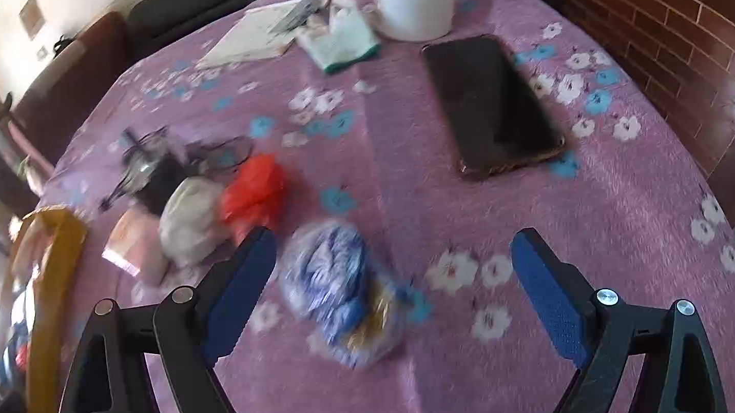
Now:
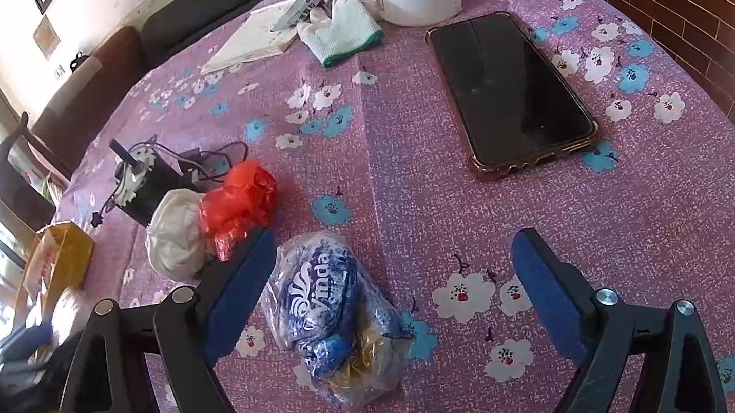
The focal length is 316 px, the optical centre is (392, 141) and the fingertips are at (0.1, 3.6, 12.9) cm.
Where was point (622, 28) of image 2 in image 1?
[593, 58]
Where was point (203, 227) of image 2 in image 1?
[222, 213]
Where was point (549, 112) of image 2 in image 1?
[525, 127]
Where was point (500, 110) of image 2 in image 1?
[483, 123]
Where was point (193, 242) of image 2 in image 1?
[208, 228]
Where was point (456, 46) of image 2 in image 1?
[446, 63]
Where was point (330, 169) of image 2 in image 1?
[334, 165]
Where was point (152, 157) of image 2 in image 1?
[164, 146]
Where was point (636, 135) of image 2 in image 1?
[597, 149]
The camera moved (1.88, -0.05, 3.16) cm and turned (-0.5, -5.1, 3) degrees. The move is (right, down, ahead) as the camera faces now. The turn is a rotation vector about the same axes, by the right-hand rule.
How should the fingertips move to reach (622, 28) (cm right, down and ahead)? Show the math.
In image 1: (593, 58)
Lens distortion: too large to triangulate
Depth: about 16.3 cm
Right of the camera: about 15.7 cm
Down from the camera: about -7.7 cm
Offset = (right, down, depth) - fingertips = (15.7, -7.7, 16.3) - (0.1, 3.6, 12.9) = (15.6, -11.3, 3.4) cm
If I closed now, would that point be between the fingertips? no
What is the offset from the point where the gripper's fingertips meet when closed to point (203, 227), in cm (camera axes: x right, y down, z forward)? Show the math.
In image 1: (222, 213)
Lens distortion: too large to triangulate
Depth: about 15.1 cm
Right of the camera: about -10.7 cm
Down from the camera: about 4.8 cm
Offset = (right, down, depth) - fingertips = (-10.7, 4.8, 15.1) - (0.1, 3.6, 12.9) = (-10.8, 1.2, 2.2) cm
If I closed now, would that point be between the fingertips? no
